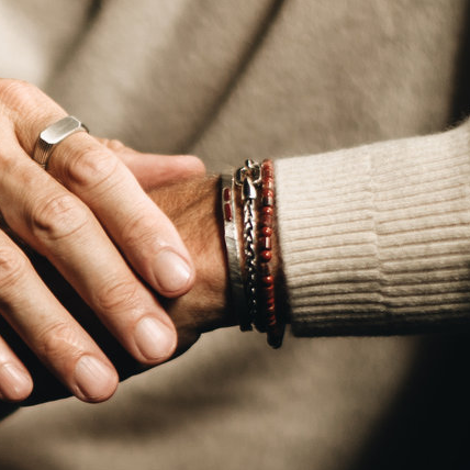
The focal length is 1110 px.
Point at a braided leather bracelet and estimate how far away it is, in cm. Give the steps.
Position in the image: (252, 248)
Opposite edges: (247, 158), (269, 345)
Apparent span = sqrt((269 - 247)^2 + (345 - 158)^2) = 188 px
Physical span ≈ 6.6 cm
Distance = focal length * physical span / apparent span = 1110 * 6.6 / 188 = 39.0 cm
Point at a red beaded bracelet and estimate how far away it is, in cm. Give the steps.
Position in the image: (266, 259)
Opposite edges: (266, 160), (270, 345)
Apparent span = sqrt((270 - 266)^2 + (345 - 160)^2) = 185 px
Physical span ≈ 6.5 cm
Distance = focal length * physical span / apparent span = 1110 * 6.5 / 185 = 39.0 cm
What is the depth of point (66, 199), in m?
0.381
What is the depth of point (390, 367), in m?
0.461
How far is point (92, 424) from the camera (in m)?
0.521
